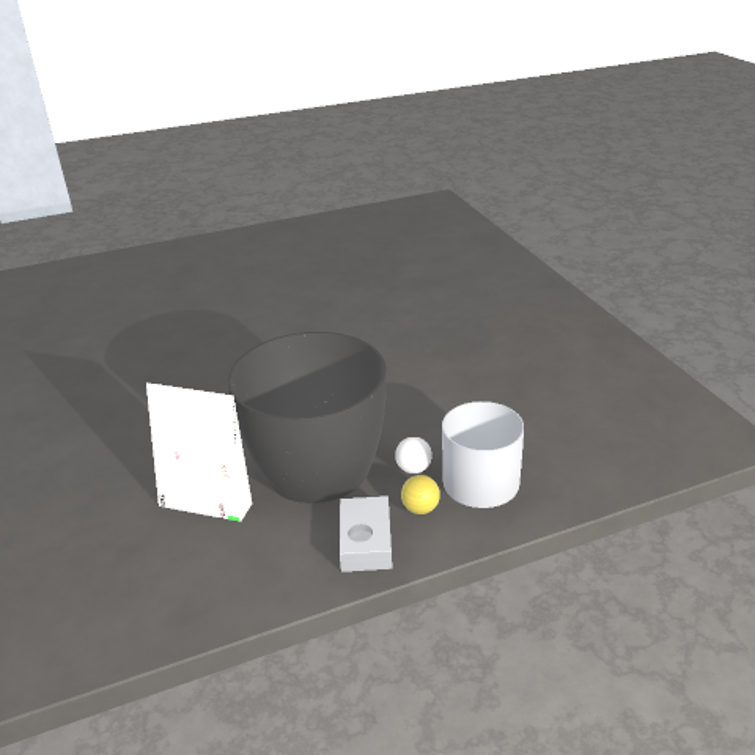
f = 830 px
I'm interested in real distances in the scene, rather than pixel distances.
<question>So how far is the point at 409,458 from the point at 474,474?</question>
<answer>Roughly 3 inches</answer>
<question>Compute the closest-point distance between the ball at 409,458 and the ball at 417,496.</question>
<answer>Roughly 1 inch</answer>
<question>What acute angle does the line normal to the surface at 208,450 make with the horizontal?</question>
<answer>Roughly 11 degrees</answer>
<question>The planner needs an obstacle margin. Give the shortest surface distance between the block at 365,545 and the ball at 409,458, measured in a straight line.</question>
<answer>Roughly 2 inches</answer>
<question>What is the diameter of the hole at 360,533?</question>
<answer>Roughly 1 inch</answer>
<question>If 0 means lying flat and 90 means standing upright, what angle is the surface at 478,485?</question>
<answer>Roughly 89 degrees</answer>
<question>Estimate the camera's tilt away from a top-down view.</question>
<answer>Roughly 56 degrees</answer>
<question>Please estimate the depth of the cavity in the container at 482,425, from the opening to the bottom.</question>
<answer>Roughly 3 inches</answer>
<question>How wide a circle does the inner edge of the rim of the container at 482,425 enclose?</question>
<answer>Roughly 3 inches</answer>
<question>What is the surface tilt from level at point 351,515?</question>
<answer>Roughly 0 degrees</answer>
